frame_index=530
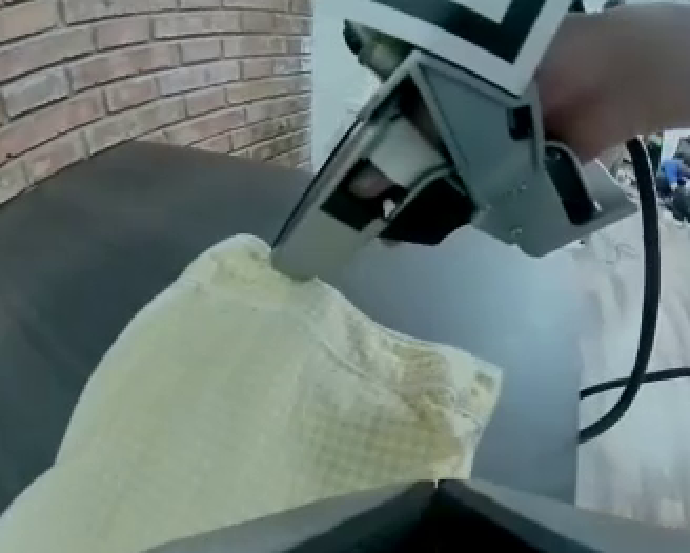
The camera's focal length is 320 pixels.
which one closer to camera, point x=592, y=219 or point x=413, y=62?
point x=413, y=62
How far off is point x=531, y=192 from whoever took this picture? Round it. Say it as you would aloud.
twelve centimetres
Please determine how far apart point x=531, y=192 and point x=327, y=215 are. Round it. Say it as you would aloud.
eight centimetres
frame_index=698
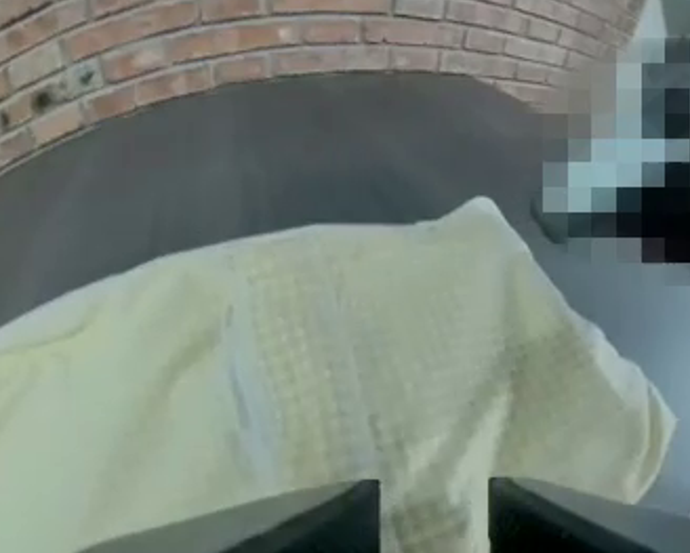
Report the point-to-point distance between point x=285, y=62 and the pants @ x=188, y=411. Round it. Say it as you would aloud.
sixty-seven centimetres
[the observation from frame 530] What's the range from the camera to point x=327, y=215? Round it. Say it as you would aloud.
thirteen centimetres
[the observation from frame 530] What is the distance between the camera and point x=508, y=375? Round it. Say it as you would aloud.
eighteen centimetres
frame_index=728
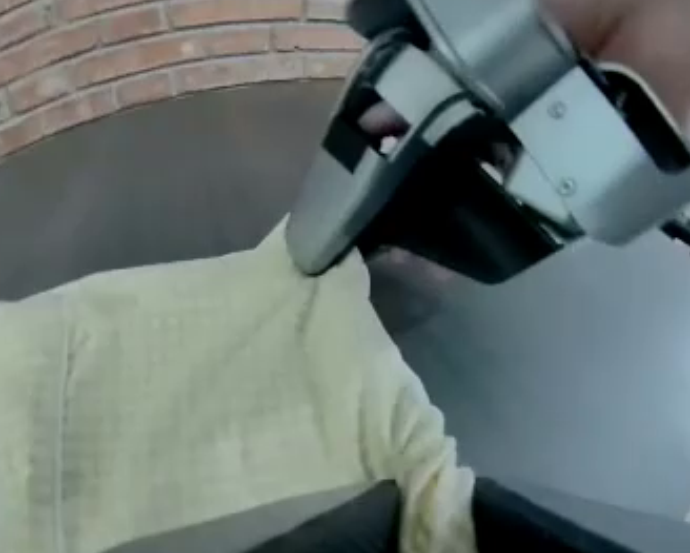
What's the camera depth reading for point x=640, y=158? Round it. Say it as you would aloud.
six centimetres
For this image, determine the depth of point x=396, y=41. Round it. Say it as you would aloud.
ten centimetres
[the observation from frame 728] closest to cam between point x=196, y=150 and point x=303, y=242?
point x=303, y=242
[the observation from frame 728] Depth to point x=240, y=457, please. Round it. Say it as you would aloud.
twelve centimetres
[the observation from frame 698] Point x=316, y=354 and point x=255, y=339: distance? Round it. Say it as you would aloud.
three centimetres
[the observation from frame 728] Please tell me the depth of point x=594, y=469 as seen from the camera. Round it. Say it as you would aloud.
nine centimetres
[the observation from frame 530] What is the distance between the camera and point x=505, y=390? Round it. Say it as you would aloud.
seventeen centimetres
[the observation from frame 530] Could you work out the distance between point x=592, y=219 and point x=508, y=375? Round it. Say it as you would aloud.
eleven centimetres
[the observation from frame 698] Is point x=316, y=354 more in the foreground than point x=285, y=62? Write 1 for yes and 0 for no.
1
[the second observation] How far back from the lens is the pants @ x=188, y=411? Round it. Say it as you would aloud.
fifteen centimetres
